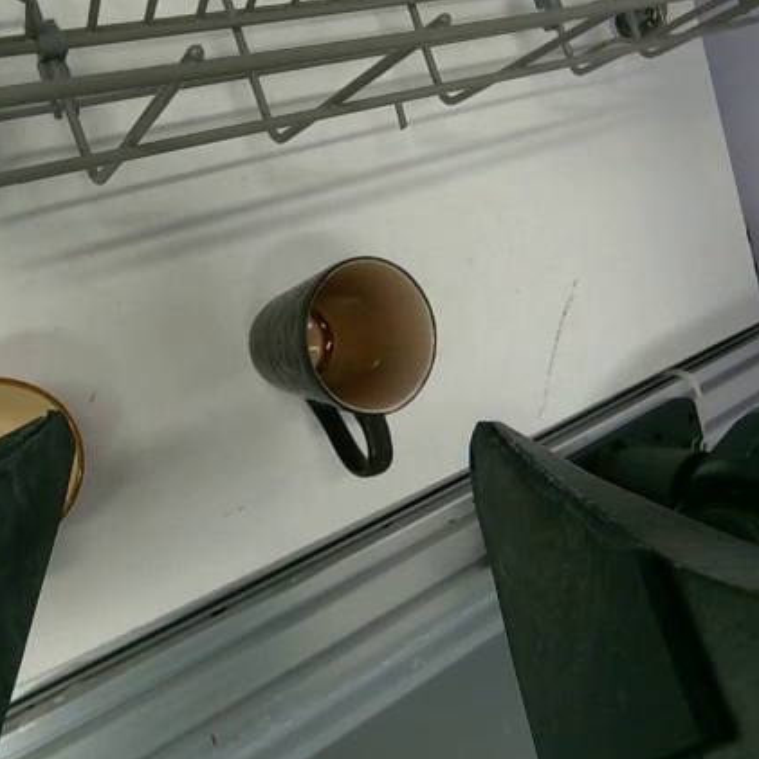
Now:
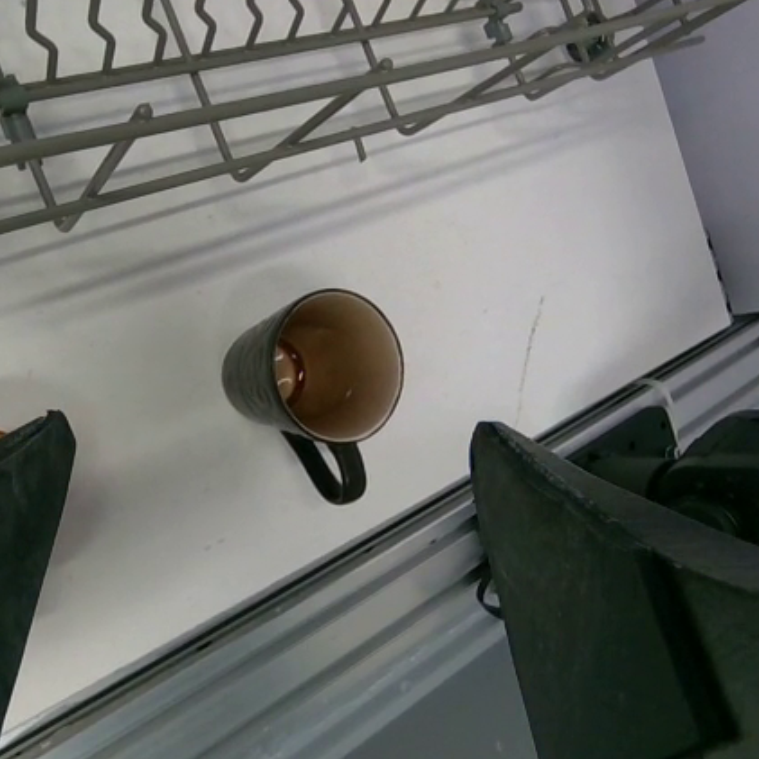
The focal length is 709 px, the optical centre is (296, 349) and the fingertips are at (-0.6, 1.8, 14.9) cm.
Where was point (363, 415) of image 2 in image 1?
[391, 387]
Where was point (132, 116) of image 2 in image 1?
[183, 57]
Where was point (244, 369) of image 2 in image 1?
[274, 335]
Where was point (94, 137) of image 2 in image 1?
[140, 77]
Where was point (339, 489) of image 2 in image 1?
[365, 461]
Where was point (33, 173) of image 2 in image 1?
[69, 123]
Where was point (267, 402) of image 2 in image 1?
[297, 369]
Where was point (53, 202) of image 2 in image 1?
[88, 152]
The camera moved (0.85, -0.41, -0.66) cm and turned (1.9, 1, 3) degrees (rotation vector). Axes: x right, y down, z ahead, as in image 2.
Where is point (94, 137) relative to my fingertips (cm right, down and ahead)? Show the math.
Match in image 1: (140, 77)
Lens distortion: small
Corrected for the turn = (140, 77) rotated by (-1.9, -1, -3) degrees = (116, 111)
Parallax in y = 111 - 137 = -26 px
Pixels from centre = 111 - 349 = -238 px
Depth = (focal length × move down - pixels from centre × move ahead) / parallax = (709 × (-0.41) - (-238) × (-0.66)) / (-26) = (-290.69 - 157.08) / (-26) = -447.77 / (-26) = 17.2 cm
Right of the camera = (x - centre x) × depth / focal length = (94 - 296) × 17.2 / 709 = -4.9 cm
Down from the camera = (y - centre y) × depth / focal length = (137 - 349) × 17.2 / 709 = -5.1 cm
From the fingertips = (right, down, depth) - fingertips = (-4.9, -5.1, 17.2) - (-0.6, 1.8, 14.9) = (-4.3, -6.9, 2.3) cm
Between the fingers? no
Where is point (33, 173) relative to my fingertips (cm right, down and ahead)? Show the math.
Match in image 1: (69, 123)
Lens distortion: small
Corrected for the turn = (69, 123) rotated by (-1.9, -1, -3) degrees = (47, 160)
Parallax in x = 47 - 33 = 14 px
Pixels from centre = 47 - 296 = -249 px
Depth = (focal length × move right - pixels from centre × move ahead) / parallax = (709 × 0.85 - (-249) × (-0.66)) / 14 = (602.65 - 164.34) / 14 = 438.31 / 14 = 31.3 cm
Right of the camera ≈ -11.8 cm
Down from the camera ≈ -7.8 cm
From the fingertips = (right, down, depth) - fingertips = (-11.8, -7.8, 31.3) - (-0.6, 1.8, 14.9) = (-11.2, -9.6, 16.4) cm
Between the fingers? no
